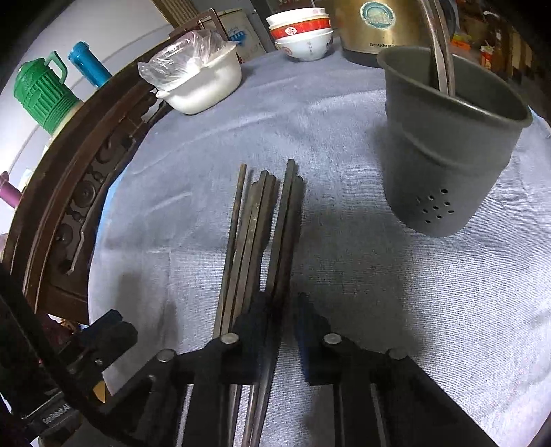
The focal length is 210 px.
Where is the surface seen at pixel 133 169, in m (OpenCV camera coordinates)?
(-0.290, -0.147, 0.333)

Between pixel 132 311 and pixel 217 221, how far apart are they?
0.14 m

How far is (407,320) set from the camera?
10.4 centimetres

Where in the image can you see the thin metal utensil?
(440, 62)

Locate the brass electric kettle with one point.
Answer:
(385,31)

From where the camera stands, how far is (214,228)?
184 millimetres

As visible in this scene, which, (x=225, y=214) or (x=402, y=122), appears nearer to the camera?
(x=402, y=122)

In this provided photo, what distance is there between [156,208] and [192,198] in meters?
0.07

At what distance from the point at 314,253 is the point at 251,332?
0.245ft

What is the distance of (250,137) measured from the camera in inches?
8.84

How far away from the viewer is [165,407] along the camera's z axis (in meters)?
0.04

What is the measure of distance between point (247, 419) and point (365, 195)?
7.11 inches

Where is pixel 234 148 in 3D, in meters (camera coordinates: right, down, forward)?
(-0.052, -0.110, 0.227)

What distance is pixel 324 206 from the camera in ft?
0.51

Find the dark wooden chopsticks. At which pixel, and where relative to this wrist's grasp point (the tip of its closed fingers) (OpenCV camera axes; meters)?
[261, 226], offset (-0.014, -0.048, 0.025)

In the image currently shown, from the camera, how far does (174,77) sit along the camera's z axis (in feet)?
0.78

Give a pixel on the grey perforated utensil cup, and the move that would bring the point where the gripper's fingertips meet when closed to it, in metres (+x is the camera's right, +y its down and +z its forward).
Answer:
[444, 151], offset (0.066, -0.073, -0.070)

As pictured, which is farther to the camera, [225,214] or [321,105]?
[321,105]

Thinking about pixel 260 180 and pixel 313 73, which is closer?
pixel 260 180

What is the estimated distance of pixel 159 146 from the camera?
0.33 m

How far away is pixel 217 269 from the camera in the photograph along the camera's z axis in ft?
0.54
